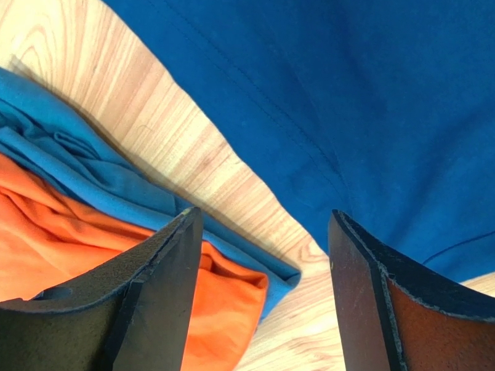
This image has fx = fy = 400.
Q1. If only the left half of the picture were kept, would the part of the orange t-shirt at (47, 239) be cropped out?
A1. No

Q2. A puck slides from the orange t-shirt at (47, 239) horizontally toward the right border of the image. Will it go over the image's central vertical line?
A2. Yes

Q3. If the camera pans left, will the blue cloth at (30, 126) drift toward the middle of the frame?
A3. Yes

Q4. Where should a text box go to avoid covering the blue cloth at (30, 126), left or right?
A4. Right

